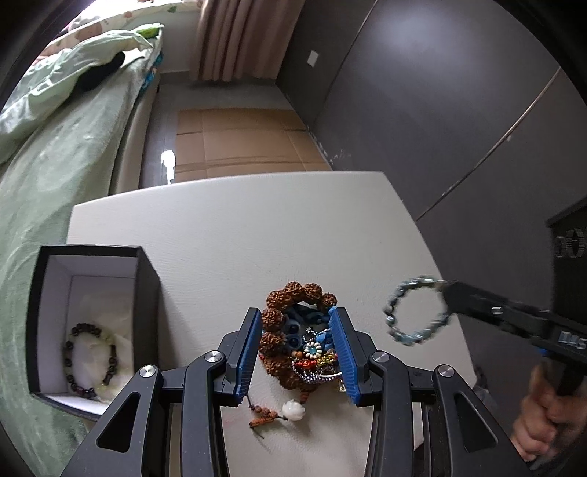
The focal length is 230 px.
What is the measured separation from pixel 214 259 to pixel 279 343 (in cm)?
9.4

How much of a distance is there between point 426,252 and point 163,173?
87.5 cm

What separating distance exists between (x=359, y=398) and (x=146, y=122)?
40.60 inches

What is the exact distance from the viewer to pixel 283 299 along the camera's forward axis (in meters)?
0.166

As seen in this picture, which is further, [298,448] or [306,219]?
[306,219]

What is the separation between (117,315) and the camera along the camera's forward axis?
13.7 centimetres

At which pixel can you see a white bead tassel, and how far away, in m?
(286, 411), 0.144 m

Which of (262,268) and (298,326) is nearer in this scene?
(298,326)

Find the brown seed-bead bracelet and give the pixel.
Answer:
(294, 294)

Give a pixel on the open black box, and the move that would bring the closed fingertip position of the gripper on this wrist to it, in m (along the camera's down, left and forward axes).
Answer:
(147, 294), offset (-0.008, 0.101, -0.001)

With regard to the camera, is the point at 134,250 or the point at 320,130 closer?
the point at 134,250

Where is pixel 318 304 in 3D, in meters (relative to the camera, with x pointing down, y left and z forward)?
(0.042, -0.020, 0.189)

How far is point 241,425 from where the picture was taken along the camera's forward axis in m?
0.136

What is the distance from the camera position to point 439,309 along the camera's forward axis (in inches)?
9.50

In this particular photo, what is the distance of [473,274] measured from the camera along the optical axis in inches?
18.99

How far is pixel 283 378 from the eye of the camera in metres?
0.150

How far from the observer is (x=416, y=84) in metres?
0.482

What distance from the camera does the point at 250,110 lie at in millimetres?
1049

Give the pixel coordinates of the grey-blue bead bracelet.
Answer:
(416, 312)

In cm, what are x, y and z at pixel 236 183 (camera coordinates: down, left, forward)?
(-7.9, 6.5, 23.6)

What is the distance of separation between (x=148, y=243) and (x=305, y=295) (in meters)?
0.150
